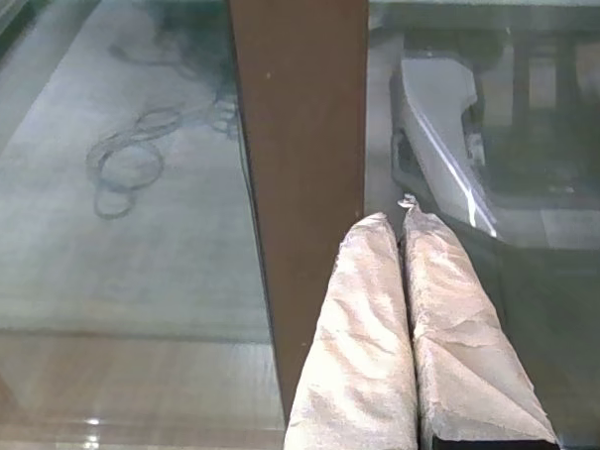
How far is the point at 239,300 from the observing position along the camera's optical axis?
0.698m

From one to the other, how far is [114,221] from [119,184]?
0.051 metres

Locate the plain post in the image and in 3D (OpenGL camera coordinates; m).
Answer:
[299, 104], at (0.000, 0.077, -0.424)

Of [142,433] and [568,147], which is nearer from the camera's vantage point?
[568,147]

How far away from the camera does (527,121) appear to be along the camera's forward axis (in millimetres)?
510

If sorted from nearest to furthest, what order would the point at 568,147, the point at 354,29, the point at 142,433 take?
the point at 354,29
the point at 568,147
the point at 142,433

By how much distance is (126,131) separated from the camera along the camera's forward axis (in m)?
0.533

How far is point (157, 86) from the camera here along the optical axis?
49.8cm

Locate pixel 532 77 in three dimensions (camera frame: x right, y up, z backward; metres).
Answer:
(0.174, 0.110, -0.482)

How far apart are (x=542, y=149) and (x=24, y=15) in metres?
0.404

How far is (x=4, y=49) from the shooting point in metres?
0.490

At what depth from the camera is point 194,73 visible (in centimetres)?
48.4

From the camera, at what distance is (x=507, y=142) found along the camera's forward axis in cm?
52.5

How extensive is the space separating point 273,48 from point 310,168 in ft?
0.318

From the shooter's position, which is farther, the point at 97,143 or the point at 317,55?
the point at 97,143

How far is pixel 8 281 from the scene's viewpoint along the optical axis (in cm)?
69.7

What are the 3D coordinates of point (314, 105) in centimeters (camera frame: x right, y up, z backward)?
(1.0, 7.7, -42.4)

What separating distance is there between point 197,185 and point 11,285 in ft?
0.897
